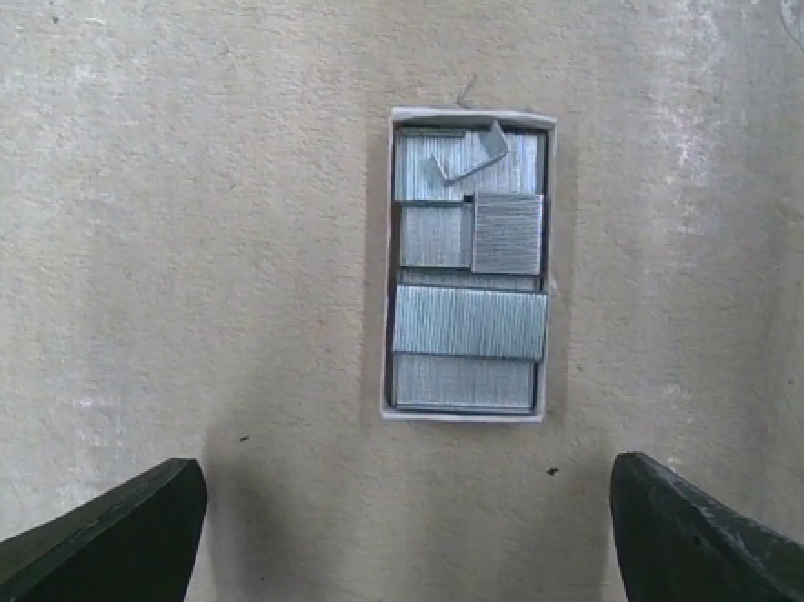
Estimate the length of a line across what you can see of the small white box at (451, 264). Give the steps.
Physical size ≈ 3.0 cm
Endpoints: (385, 263), (549, 267)
Apparent size = √((549 − 385)² + (267 − 263)²) = 164 px
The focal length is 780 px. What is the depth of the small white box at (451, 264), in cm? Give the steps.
Depth = focal length × physical size ÷ apparent size = 780 × 3.0 ÷ 164 = 14.3 cm
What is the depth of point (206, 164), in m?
0.149
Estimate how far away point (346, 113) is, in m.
0.149
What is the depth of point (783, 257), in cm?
15.5
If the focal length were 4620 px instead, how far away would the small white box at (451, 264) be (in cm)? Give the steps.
Depth = focal length × physical size ÷ apparent size = 4620 × 3.0 ÷ 164 = 84.5 cm
